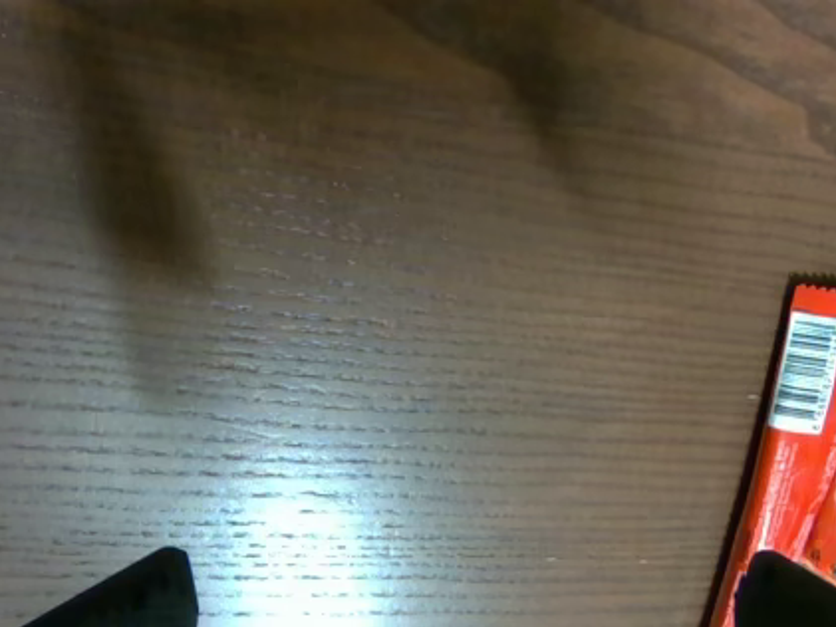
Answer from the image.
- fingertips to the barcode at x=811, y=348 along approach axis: 9 centimetres
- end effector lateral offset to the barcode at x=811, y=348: 10 centimetres to the right
